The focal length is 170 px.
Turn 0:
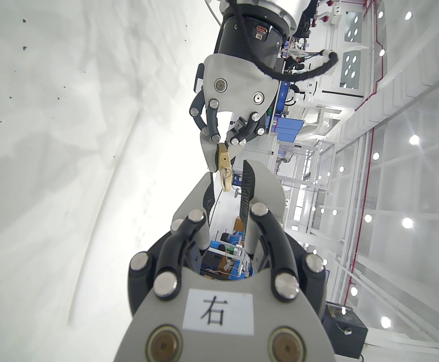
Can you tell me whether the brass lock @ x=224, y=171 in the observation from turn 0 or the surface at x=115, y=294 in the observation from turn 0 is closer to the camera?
The brass lock @ x=224, y=171 in the observation from turn 0.
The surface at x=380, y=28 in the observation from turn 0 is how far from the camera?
Approximately 452.3 centimeters.
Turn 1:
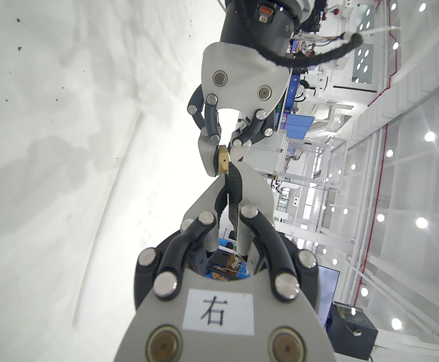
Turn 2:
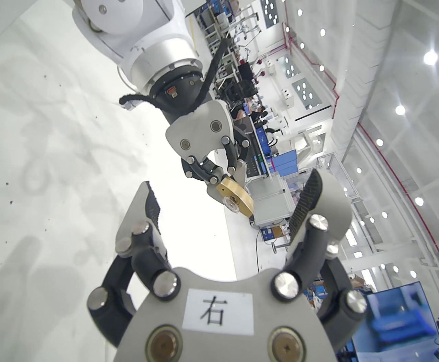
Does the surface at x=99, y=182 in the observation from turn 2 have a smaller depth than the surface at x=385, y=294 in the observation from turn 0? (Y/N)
Y.
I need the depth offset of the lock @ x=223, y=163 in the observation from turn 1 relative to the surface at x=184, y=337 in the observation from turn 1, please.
Approximately 9.5 centimeters.
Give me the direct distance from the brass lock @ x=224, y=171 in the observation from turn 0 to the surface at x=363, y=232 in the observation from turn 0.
Approximately 736.5 centimeters.
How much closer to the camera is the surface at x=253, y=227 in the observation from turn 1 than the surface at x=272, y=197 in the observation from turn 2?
332.0 centimeters.
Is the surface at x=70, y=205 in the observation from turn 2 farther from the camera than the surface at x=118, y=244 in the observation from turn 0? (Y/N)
N.
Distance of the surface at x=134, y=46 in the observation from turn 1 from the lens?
Approximately 18.4 centimeters.
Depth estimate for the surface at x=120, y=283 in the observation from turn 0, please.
Approximately 25.4 centimeters.
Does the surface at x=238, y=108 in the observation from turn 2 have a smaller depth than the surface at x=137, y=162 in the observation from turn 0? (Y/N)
N.
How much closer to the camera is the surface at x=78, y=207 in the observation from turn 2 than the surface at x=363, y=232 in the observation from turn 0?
513.4 centimeters.
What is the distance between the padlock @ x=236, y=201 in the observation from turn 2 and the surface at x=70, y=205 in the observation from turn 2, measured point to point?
Approximately 21.3 centimeters.
